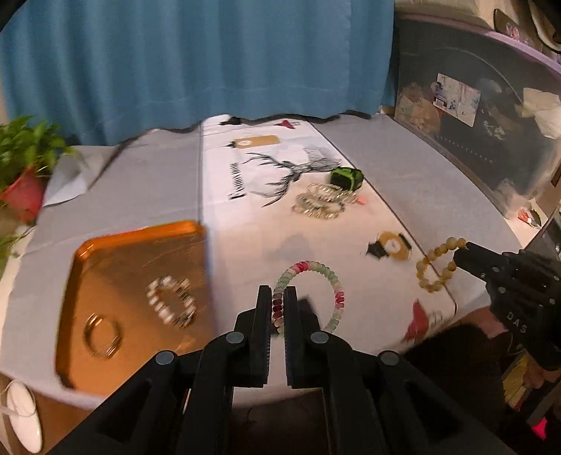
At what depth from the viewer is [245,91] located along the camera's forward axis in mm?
542

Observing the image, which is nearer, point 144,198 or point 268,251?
point 268,251

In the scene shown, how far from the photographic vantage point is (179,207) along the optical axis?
1.236 feet

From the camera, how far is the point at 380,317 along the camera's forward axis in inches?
9.60

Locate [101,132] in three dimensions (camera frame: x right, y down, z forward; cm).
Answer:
(-53.6, -29.3, 48.7)

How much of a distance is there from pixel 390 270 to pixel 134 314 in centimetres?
35.1

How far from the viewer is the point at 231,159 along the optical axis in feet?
1.593

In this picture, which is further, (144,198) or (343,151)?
(343,151)

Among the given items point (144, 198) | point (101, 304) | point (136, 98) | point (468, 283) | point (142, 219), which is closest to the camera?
point (101, 304)

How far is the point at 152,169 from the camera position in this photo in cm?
47.2

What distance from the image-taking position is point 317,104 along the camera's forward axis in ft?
1.933

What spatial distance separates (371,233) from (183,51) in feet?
2.026

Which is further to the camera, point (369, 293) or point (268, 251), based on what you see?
point (268, 251)

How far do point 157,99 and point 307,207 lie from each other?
542 millimetres

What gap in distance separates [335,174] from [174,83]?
1.600 ft

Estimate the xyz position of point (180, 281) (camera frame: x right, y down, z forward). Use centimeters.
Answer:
(-13.0, 7.1, 27.4)

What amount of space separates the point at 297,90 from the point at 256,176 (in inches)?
13.05

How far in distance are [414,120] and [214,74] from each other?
661 millimetres

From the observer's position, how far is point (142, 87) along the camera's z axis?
1.589 feet

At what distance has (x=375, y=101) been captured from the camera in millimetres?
640

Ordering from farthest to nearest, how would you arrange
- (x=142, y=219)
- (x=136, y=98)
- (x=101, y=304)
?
(x=136, y=98), (x=142, y=219), (x=101, y=304)

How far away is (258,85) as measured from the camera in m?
0.528

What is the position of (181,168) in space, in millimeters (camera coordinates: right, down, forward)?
(-220, -132, 466)
